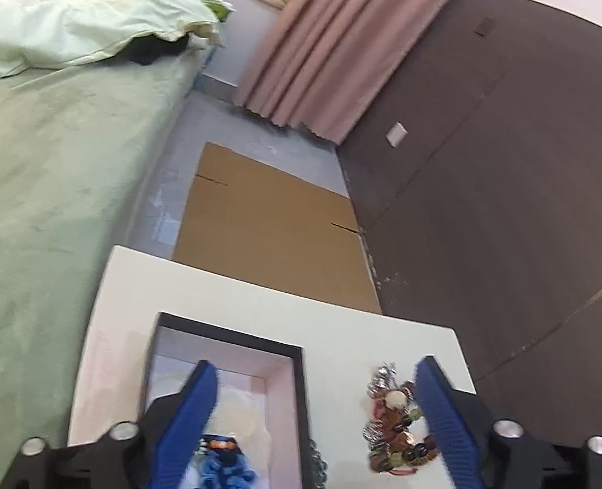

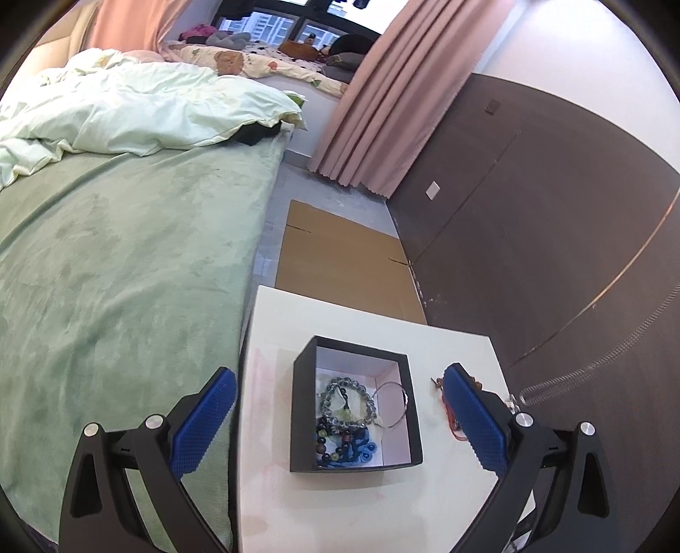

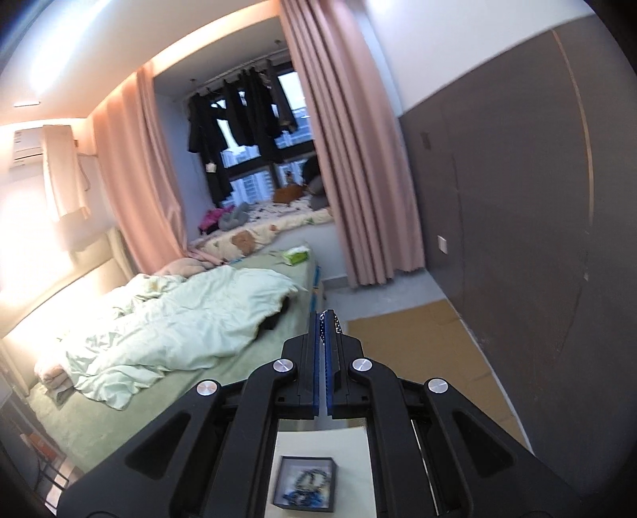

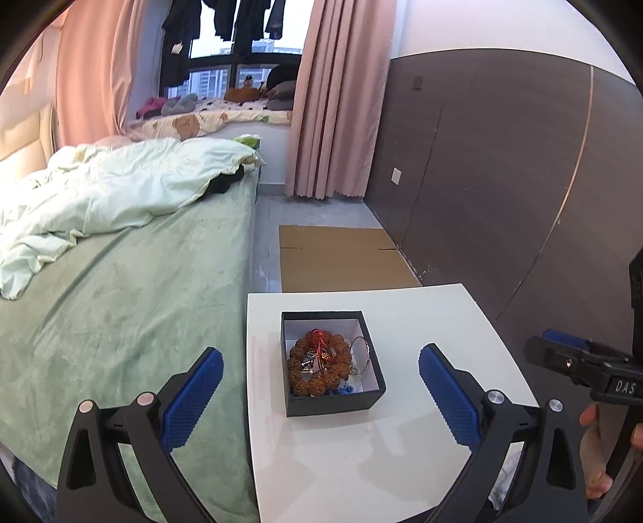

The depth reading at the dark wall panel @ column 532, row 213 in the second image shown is 0.739 m.
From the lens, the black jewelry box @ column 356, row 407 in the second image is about 0.256 m away.
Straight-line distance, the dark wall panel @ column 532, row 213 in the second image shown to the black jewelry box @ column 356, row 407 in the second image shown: 0.935 m.
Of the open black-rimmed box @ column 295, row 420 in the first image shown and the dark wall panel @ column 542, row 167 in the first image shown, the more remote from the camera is the dark wall panel.
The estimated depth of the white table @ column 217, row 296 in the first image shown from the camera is 0.307 m.
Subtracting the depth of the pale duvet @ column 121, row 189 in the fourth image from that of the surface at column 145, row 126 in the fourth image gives 0.721 m.
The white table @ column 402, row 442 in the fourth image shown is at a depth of 0.239 m.
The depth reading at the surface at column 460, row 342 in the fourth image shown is 0.371 m.
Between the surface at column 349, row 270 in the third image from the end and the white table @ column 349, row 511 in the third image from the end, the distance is 1.020 m.
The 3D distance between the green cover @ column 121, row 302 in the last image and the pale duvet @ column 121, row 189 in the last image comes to 0.382 m.
